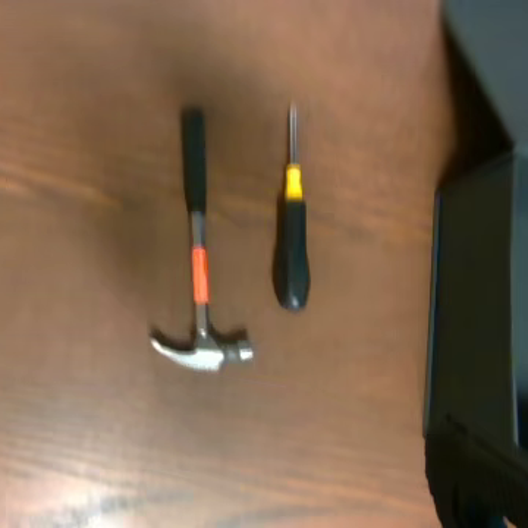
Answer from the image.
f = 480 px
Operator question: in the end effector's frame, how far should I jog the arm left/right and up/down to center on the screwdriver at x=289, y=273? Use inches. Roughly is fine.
2 in right, 3 in down
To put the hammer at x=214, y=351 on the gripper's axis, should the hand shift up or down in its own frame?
Down
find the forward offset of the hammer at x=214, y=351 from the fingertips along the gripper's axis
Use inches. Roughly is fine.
7 in
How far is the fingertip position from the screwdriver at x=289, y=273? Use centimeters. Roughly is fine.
23 cm
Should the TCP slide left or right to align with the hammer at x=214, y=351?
Right
